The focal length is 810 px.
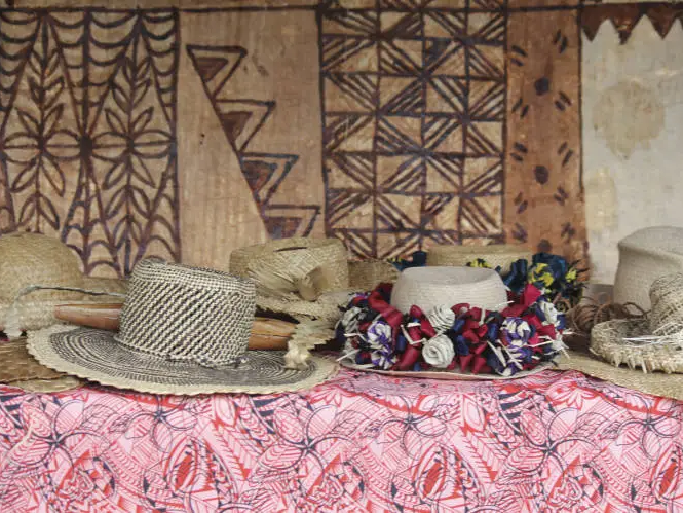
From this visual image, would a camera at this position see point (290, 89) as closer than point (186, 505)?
No

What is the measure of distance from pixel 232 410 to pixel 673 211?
119 inches

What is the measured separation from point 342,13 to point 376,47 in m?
0.23

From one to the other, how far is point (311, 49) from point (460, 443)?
9.02 ft

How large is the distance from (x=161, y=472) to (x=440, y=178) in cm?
272

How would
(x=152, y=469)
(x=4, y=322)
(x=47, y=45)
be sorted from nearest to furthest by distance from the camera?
1. (x=152, y=469)
2. (x=4, y=322)
3. (x=47, y=45)

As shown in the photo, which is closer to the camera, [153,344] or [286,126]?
[153,344]

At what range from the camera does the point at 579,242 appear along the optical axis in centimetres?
385

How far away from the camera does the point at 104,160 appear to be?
12.6 ft

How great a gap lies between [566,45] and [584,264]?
3.42 feet

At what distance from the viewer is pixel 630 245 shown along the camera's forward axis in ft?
6.82

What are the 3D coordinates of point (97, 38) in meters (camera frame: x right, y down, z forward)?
(-1.16, -1.03, 3.81)

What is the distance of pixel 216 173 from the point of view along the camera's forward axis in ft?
12.6

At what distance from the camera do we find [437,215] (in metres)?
3.91

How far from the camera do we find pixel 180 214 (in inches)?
151

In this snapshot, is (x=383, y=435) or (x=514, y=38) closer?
(x=383, y=435)

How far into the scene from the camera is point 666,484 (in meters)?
1.45

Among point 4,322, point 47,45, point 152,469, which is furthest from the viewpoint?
point 47,45

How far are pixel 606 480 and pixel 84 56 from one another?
3208mm

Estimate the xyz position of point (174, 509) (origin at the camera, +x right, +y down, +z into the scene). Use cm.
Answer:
(-29, 44, 140)

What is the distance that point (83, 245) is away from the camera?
3.84 meters

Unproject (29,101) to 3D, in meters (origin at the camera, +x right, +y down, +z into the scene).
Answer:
(-1.48, -0.73, 3.81)

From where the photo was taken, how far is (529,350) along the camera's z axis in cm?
153
